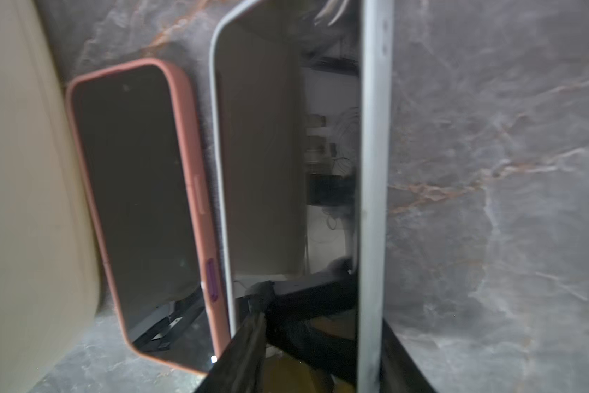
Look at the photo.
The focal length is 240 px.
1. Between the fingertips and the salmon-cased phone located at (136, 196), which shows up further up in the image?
The salmon-cased phone located at (136, 196)
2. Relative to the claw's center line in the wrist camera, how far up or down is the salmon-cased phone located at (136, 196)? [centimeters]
Up: 2.9 cm
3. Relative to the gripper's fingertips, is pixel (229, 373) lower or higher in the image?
Lower
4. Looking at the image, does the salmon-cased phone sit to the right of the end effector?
Nope
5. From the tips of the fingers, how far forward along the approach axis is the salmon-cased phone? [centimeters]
4.5 cm
